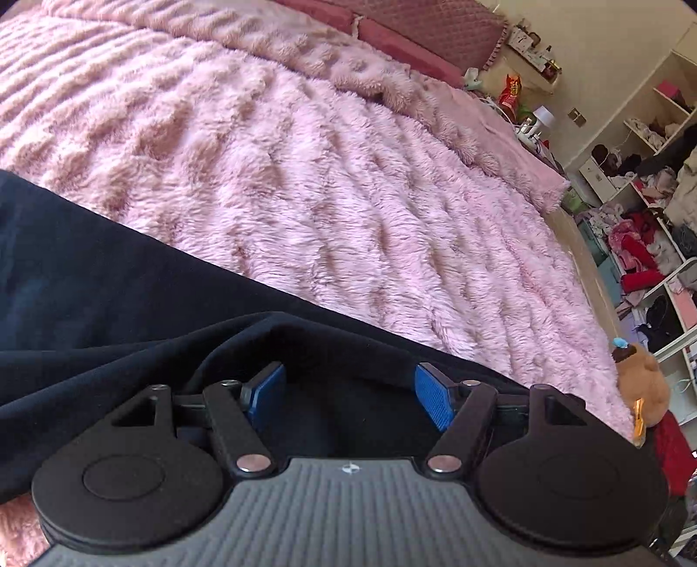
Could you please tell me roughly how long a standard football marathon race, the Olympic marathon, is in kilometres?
About 42.2 kilometres
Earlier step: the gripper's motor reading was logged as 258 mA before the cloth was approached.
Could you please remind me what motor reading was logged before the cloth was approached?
258 mA
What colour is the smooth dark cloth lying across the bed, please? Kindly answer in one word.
Navy
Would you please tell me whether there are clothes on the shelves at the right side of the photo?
Yes, there are.
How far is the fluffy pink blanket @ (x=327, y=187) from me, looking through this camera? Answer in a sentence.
Seen from the camera, the fluffy pink blanket @ (x=327, y=187) lies at a depth of 354 mm.
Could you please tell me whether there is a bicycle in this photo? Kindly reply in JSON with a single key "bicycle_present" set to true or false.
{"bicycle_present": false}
